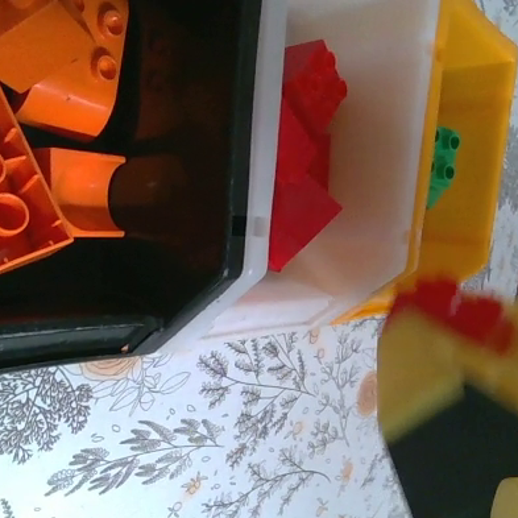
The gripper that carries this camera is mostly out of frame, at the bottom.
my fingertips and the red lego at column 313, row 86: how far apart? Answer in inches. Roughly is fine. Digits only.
8
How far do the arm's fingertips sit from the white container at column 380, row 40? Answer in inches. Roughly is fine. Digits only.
10
